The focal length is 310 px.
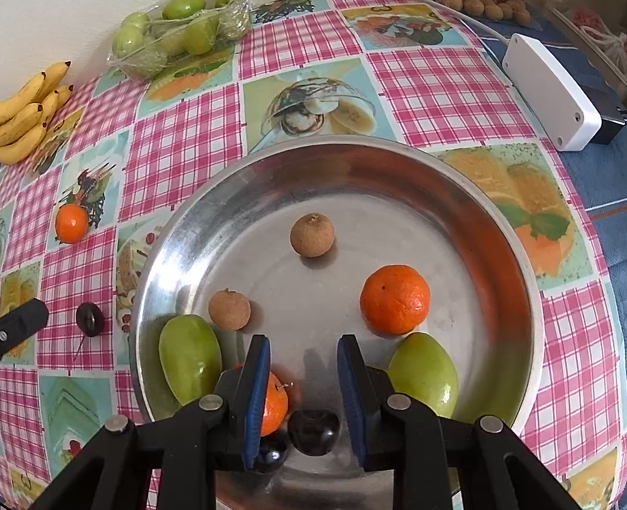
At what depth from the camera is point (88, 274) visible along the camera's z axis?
221 mm

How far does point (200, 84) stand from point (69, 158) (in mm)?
195

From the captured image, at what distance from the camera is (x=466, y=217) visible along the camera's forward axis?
0.537 feet

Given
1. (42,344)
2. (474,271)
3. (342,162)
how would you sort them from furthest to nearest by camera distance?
1. (42,344)
2. (342,162)
3. (474,271)

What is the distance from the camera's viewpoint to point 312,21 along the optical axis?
0.291 metres

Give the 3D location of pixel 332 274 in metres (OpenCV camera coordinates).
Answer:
(0.012, 0.012, 0.188)

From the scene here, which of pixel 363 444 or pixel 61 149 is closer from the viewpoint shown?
pixel 363 444

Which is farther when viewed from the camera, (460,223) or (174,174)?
(174,174)

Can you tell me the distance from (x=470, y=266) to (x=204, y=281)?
16.8 centimetres

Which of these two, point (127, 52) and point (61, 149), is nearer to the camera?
point (127, 52)

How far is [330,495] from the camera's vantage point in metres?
0.138

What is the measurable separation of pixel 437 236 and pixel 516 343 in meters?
0.080

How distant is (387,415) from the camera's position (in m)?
0.075

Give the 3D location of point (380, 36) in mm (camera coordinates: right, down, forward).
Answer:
(71, -225, 257)

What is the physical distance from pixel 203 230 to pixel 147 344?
0.264 feet

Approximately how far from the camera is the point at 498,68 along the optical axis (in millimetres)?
227

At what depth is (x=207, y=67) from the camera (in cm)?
28.2

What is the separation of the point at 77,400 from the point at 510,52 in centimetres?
50.1

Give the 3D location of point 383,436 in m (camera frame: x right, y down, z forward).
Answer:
(0.019, 0.047, 0.070)

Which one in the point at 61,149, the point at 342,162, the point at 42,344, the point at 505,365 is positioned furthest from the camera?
the point at 61,149

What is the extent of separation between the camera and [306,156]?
0.613ft

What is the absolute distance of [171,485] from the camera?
0.150 ft

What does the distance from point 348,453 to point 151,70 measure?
417 mm
